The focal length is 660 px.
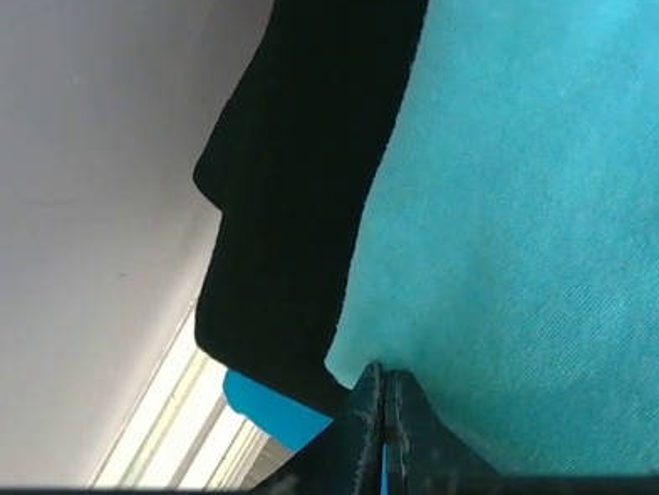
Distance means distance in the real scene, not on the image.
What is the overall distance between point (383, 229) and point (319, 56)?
0.047 meters

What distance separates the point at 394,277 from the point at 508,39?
0.050 metres

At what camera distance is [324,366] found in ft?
0.537

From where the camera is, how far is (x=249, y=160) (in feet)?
0.544

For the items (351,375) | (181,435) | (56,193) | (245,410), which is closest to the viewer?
(351,375)

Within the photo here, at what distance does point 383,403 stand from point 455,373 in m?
0.017

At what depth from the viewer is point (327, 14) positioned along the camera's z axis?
15.3 cm

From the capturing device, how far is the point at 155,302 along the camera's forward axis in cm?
26.9

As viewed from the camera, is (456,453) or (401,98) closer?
(456,453)

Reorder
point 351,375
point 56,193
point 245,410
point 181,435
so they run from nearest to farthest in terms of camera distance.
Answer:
point 351,375 → point 56,193 → point 245,410 → point 181,435

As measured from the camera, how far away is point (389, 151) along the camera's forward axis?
13.3cm

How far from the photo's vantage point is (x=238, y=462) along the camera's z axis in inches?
10.14

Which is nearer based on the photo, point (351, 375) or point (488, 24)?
point (488, 24)

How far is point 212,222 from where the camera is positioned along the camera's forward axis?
274mm

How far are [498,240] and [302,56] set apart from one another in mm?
67

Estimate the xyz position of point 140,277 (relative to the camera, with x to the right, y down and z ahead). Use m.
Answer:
(-0.066, 0.011, 0.241)

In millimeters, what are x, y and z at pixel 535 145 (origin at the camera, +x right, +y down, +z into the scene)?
(38, -19, 119)

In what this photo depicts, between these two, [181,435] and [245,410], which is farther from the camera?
[181,435]

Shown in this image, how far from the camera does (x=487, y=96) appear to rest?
12.2 centimetres

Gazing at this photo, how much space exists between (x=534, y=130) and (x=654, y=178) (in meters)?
0.023

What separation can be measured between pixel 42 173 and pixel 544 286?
0.374ft

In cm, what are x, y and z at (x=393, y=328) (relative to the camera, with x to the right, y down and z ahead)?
(1.3, 1.7, 13.6)

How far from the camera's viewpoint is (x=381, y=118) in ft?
0.490
